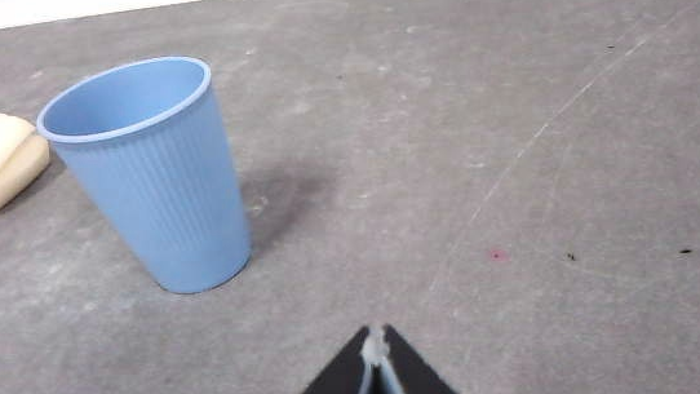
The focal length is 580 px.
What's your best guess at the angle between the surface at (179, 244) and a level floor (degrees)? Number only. 82
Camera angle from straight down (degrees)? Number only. 55
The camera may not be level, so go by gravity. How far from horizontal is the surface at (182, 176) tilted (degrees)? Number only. 84
